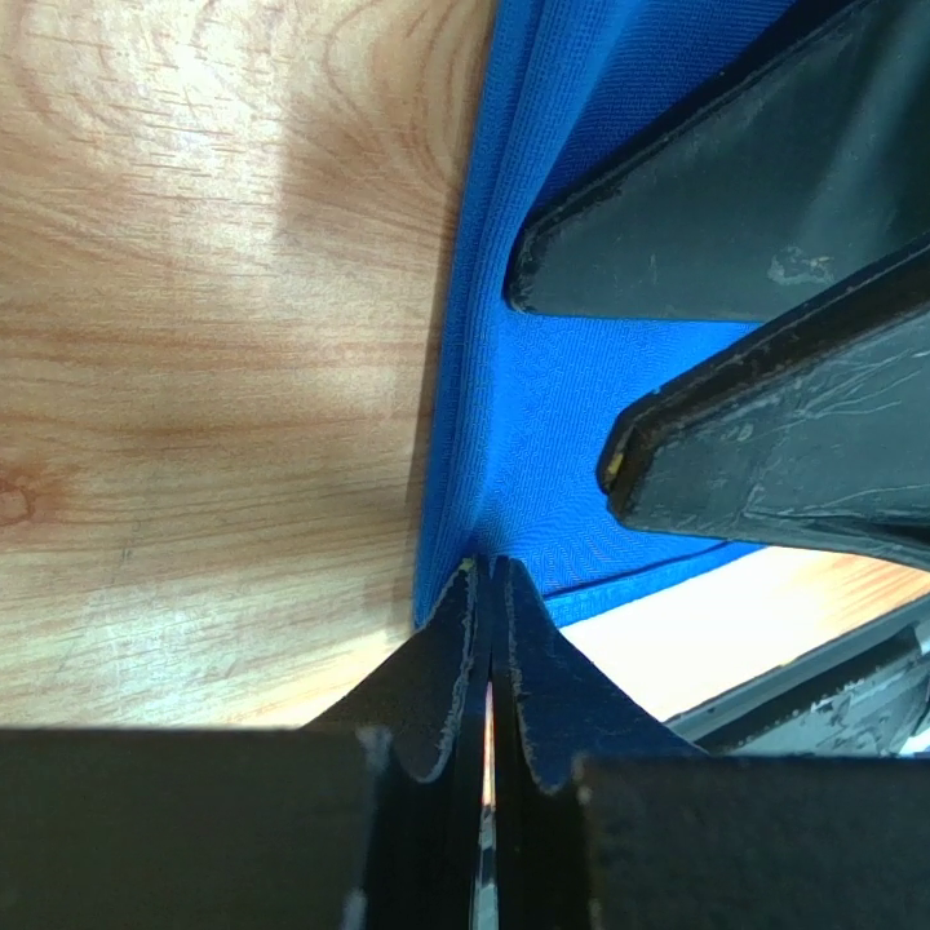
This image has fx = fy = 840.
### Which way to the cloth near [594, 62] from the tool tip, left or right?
right

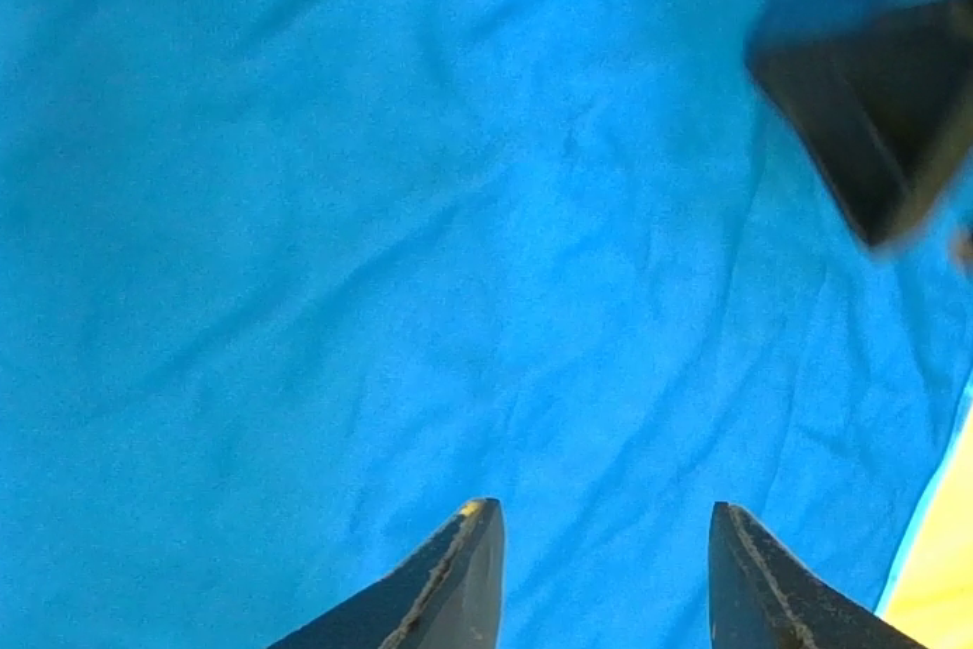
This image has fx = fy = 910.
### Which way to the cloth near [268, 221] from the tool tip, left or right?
left

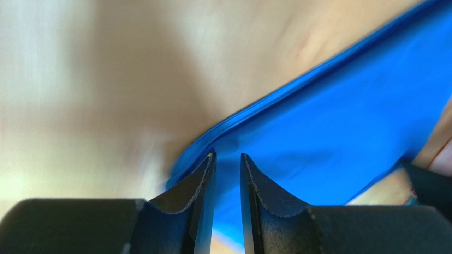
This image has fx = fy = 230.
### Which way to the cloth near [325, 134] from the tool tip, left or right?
right

